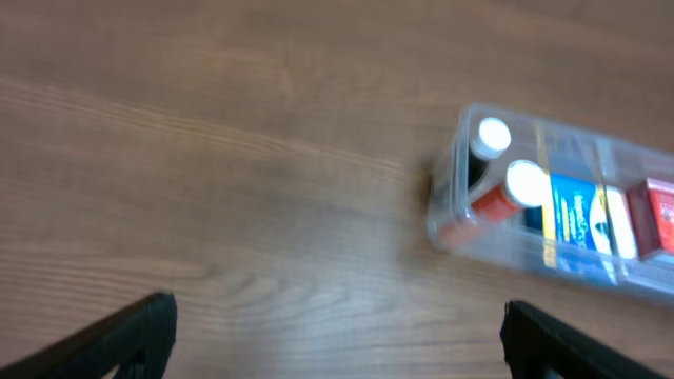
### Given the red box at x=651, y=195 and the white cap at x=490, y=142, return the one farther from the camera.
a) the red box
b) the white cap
a

